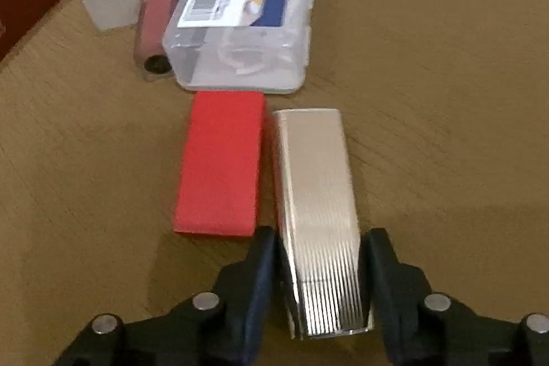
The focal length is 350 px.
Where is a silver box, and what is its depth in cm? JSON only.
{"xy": [327, 301], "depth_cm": 11.0}
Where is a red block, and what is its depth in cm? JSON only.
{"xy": [222, 152], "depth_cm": 13.4}
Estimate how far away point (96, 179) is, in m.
0.142
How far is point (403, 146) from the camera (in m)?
0.166
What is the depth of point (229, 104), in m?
0.144
